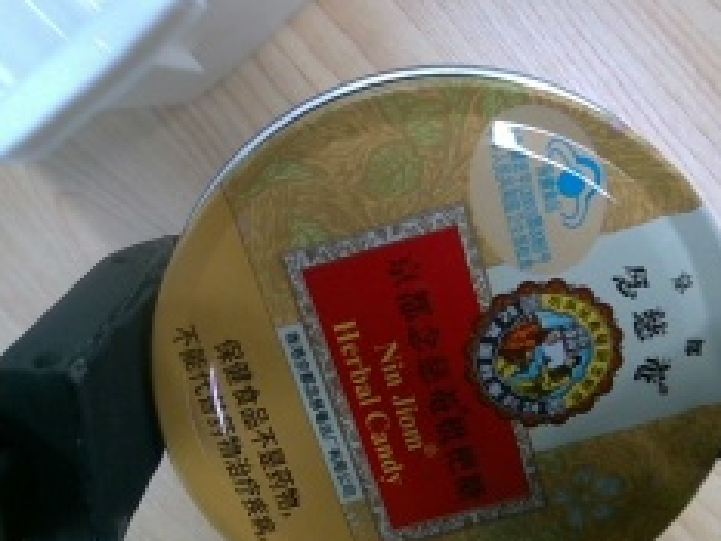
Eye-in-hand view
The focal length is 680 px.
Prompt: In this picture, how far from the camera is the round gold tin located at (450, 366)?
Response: 6.8 cm

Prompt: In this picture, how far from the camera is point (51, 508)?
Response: 6.7 cm

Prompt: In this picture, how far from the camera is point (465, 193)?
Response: 6.2 cm

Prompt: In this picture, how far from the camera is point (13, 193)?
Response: 23.5 cm

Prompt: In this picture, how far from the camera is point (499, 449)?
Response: 7.1 cm

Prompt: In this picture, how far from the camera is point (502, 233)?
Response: 6.3 cm

